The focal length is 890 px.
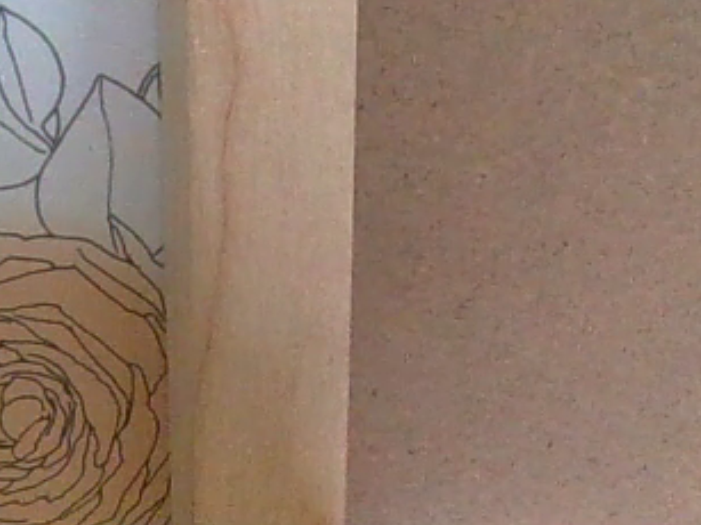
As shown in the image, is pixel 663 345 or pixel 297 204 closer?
pixel 297 204

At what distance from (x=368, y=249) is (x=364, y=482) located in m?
0.027

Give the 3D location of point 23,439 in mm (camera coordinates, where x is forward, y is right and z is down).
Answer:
(89, -34, 18)

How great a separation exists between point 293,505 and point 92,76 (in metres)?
0.047

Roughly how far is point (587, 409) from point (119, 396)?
5.5 cm

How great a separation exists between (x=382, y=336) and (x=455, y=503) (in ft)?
0.075

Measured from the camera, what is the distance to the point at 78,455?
91 mm

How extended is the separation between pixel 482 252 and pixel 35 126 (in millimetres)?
49

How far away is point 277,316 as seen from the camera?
0.085m

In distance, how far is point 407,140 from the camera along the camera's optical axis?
0.095 meters

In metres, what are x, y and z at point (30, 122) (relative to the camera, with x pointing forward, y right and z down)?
(0.084, -0.031, -0.014)

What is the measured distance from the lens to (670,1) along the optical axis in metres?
0.102

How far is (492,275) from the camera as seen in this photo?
101mm

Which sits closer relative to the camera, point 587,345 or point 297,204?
point 297,204

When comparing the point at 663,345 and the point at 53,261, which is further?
the point at 663,345

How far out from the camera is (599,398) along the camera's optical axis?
0.108 m

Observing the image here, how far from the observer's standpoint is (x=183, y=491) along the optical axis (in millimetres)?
88

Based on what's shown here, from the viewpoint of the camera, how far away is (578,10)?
0.099 meters

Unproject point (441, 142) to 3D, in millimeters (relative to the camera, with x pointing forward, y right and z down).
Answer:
(96, 9, -12)

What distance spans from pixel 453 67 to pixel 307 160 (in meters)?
0.021

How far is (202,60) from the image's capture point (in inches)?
3.09
